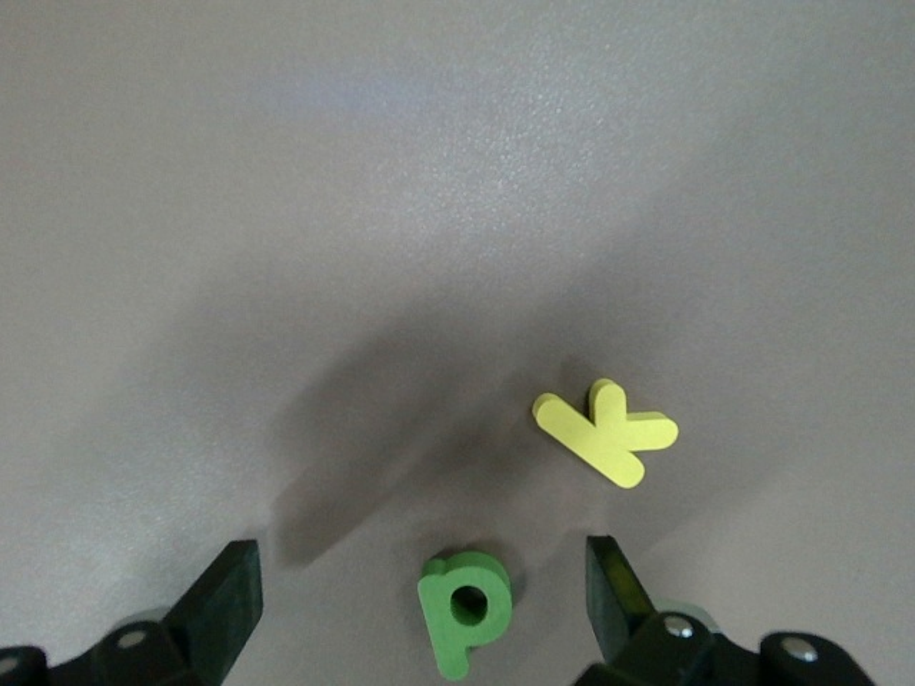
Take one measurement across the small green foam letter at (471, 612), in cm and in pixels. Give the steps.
Physical size: about 2.3 cm
Opposite edges: (427, 624), (510, 603)
Size in the image = sqrt((510 - 427)^2 + (624 - 603)^2) = 86 px
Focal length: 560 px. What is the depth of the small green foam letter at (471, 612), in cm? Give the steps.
Depth = focal length * physical size / size in the image = 560 * 2.3 / 86 = 15.0 cm
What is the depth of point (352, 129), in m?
0.138
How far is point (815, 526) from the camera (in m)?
0.154
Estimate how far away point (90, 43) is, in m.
0.135
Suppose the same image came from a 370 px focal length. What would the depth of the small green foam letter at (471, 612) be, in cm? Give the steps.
Depth = focal length * physical size / size in the image = 370 * 2.3 / 86 = 9.9 cm
